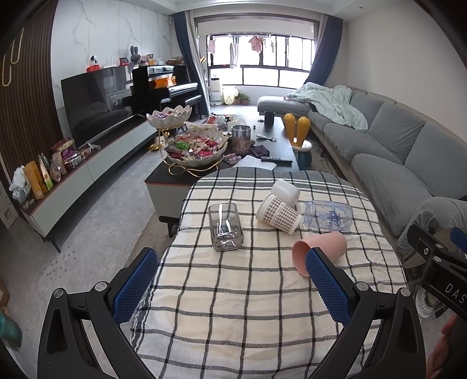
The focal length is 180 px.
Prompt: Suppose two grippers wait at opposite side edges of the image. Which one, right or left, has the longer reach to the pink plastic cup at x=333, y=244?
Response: left

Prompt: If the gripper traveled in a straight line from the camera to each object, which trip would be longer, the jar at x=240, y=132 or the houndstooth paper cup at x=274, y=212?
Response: the jar

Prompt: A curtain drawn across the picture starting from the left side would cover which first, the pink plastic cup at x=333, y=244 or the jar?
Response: the jar

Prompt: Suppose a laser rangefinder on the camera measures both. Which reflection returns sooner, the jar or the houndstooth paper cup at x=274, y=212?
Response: the houndstooth paper cup

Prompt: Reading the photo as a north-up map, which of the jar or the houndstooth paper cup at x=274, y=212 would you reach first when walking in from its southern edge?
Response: the houndstooth paper cup

